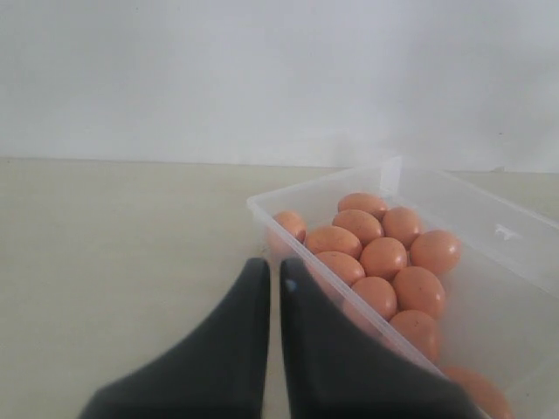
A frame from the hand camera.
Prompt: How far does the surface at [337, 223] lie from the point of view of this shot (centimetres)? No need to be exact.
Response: 44 centimetres

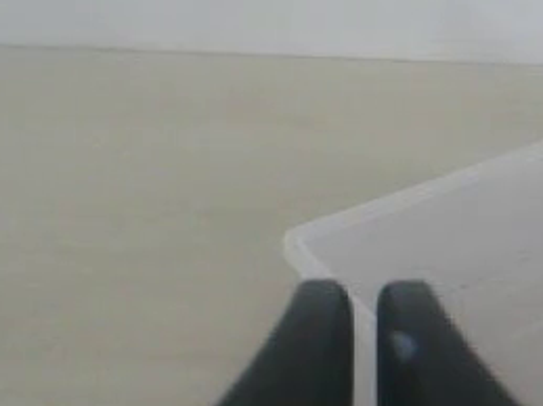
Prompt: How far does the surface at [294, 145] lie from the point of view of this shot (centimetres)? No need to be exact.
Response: 59 centimetres

